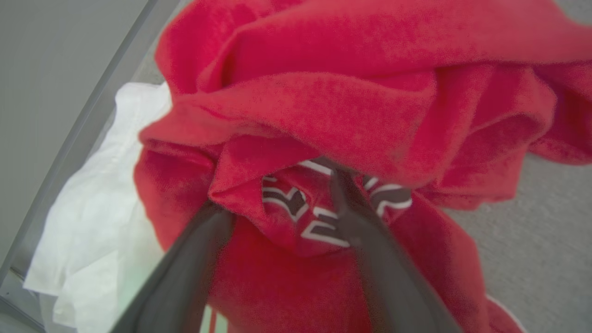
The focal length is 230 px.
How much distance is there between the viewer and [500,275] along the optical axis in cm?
11.0

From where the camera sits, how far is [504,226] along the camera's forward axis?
0.111 meters

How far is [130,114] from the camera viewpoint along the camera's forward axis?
0.421 feet

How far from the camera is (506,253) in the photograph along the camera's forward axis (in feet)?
0.362

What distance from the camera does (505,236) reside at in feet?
0.364

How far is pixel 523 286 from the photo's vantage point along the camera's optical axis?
0.356 ft

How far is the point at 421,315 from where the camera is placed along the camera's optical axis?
0.050m

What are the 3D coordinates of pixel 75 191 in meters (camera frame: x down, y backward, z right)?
(0.018, -0.123, -0.124)

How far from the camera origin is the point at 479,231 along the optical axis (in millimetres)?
112

